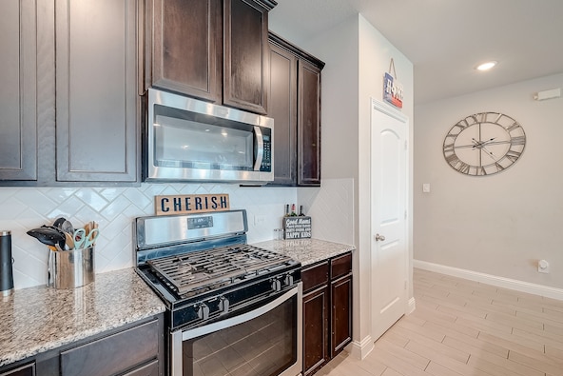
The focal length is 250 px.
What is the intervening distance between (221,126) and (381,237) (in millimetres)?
1641

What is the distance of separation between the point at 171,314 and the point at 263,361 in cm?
67

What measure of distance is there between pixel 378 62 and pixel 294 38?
2.65ft

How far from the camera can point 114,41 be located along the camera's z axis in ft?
3.77

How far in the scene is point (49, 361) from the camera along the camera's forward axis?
0.78 meters

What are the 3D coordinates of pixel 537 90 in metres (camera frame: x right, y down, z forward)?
(3.22, -1.22, 3.26)

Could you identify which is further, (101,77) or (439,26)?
(439,26)

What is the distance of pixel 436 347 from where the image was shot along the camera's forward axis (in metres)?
2.17

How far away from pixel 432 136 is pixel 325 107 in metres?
2.74

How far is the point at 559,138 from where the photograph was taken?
10.3ft

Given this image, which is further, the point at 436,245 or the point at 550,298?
the point at 436,245

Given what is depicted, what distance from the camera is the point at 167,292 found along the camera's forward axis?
43.1 inches

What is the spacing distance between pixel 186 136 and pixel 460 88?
388 centimetres

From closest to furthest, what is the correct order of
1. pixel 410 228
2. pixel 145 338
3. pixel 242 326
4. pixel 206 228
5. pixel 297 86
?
pixel 145 338 → pixel 242 326 → pixel 206 228 → pixel 297 86 → pixel 410 228

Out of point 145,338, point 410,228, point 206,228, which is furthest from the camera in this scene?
point 410,228

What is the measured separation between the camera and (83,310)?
953 millimetres

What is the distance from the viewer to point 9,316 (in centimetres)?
91

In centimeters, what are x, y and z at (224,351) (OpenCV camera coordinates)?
(-28, 79, 120)

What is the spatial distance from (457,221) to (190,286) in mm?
4123

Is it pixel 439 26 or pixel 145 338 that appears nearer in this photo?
pixel 145 338

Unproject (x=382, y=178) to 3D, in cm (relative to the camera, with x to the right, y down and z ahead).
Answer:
(92, -9, 231)

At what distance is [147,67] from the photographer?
3.97 feet

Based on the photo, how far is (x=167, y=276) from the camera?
1214 mm
